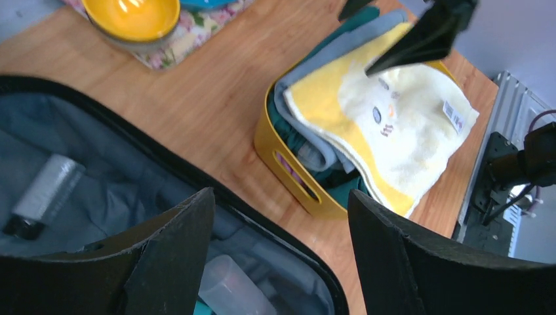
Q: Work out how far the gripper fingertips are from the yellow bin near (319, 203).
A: 204 mm
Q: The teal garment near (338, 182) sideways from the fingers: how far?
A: 64 mm to the right
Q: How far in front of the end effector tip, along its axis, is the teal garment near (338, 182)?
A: 104 mm
